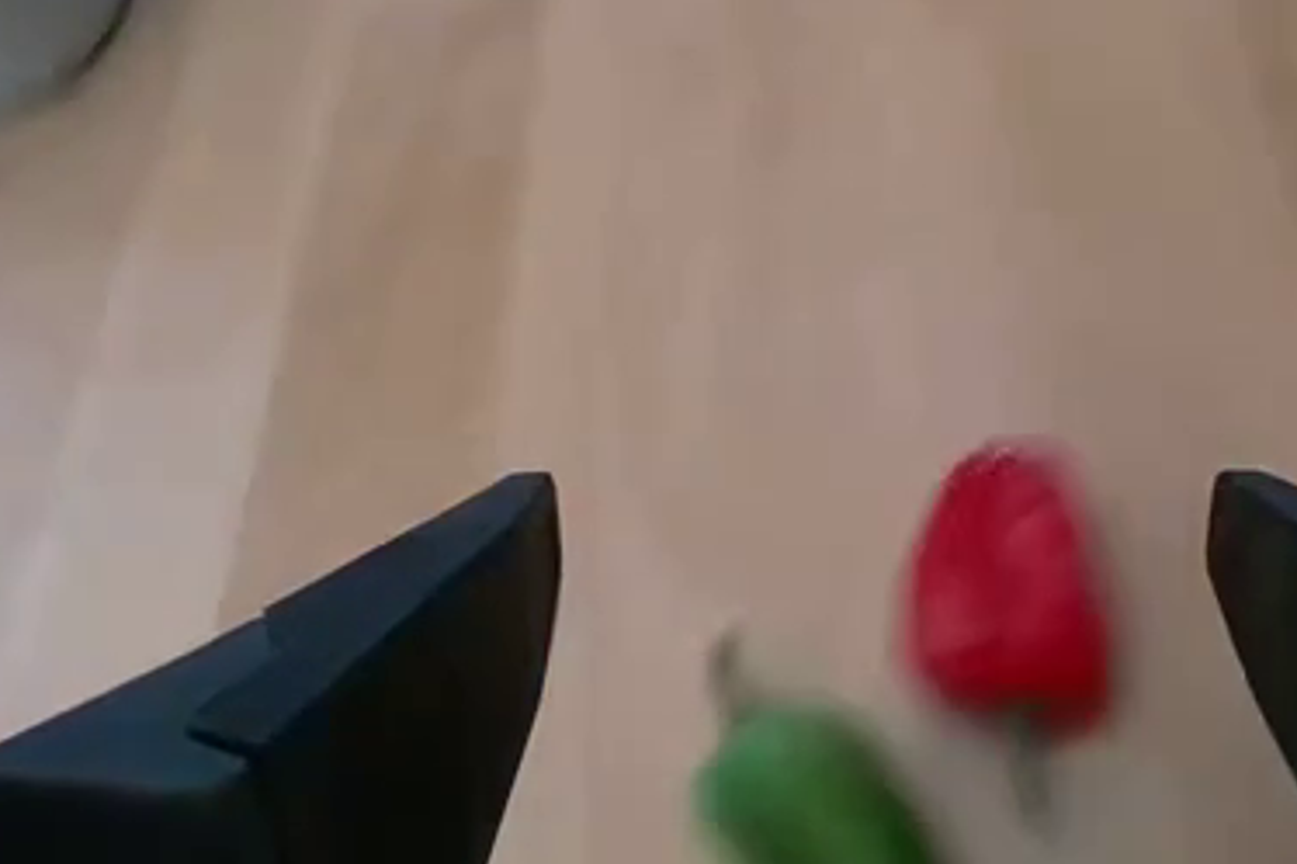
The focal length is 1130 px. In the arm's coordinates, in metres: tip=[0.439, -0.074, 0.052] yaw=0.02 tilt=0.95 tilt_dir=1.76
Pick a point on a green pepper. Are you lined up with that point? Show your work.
Green pepper: at (809, 810)
Spot straight below the gripper: (934, 665)
Offset right in the image ~ -0.016 m
Offset up in the image ~ -0.016 m
Image right, in the arm's axes = (cos(yaw), sin(yaw)) = (cos(0.02), sin(0.02)) = (1.000, 0.020)
Image up, in the arm's axes = (-sin(yaw), cos(yaw)) = (-0.020, 1.000)
Move = offset right * image right + offset up * image up = -0.016 * (1.000, 0.020) + (-0.016) * (-0.020, 1.000) = (-0.016, -0.016) m
New position = tip + move = (0.439, -0.074) + (-0.016, -0.016) = (0.423, -0.090) m
Distance to move = sqrt((-0.016)**2 + (-0.016)**2) = 0.023 m
Lined up (within 0.02 m)? 0.023 >= 0.02, so no
